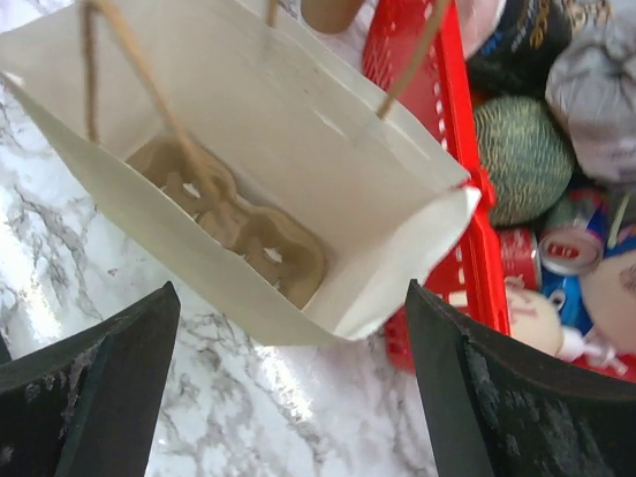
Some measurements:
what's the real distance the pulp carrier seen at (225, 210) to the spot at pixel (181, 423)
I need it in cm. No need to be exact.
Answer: about 21 cm
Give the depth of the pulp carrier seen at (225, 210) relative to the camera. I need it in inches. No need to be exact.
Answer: about 17 in
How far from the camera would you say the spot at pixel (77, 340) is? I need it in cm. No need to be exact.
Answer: about 10 cm
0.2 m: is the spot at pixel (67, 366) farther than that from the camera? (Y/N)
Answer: N
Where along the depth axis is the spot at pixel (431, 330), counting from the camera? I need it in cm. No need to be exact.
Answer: about 12 cm
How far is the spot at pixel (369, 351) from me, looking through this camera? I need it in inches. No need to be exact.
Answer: about 19 in
